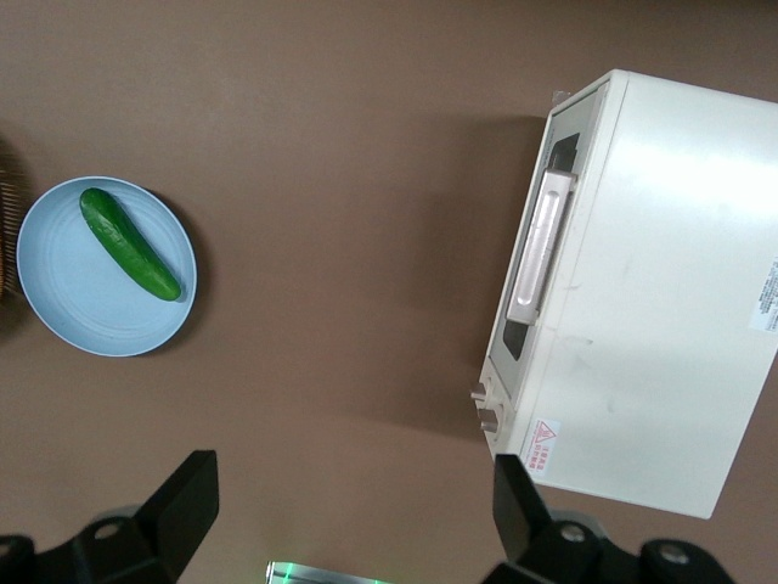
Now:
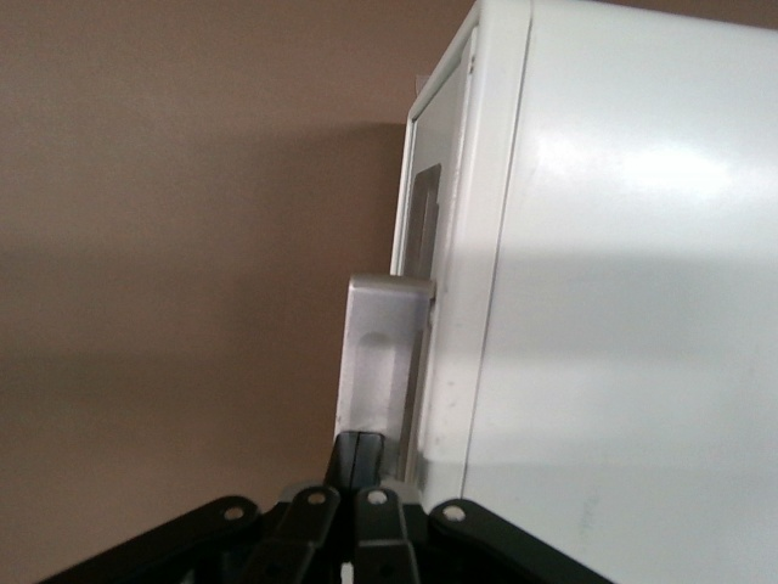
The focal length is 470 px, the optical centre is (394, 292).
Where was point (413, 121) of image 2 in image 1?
[553, 116]
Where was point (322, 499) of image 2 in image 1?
on the gripper
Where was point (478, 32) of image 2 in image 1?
[609, 84]
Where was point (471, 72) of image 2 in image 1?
[604, 97]
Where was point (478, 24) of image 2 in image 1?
[609, 80]
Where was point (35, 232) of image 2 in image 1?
[334, 158]
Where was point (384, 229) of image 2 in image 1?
[523, 177]
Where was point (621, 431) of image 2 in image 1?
[644, 236]
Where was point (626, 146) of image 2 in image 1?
[657, 127]
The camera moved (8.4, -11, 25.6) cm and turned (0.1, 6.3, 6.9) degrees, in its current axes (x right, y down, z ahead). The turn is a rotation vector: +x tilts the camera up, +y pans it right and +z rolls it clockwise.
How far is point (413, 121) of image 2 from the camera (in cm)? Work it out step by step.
Same point in image 1: (553, 116)
Lens distortion: small
Corrected for the turn = (553, 116) rotated by (-0.1, -6.3, -6.9) degrees = (476, 108)
Shift in x = 476 - 413 = 63 px
Pixels from centre = 476 - 394 = 82 px
Depth = (focal length * move right - pixels from centre * move ahead) / shift = (470 * 8.4 - 82 * 25.6) / 63 = (3948 - 2099.2) / 63 = 1848.8 / 63 = 29.3 cm
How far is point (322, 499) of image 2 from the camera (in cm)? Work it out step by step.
Same point in image 1: it moves with the camera, so can't triangulate
Estimated depth: about 10.8 cm
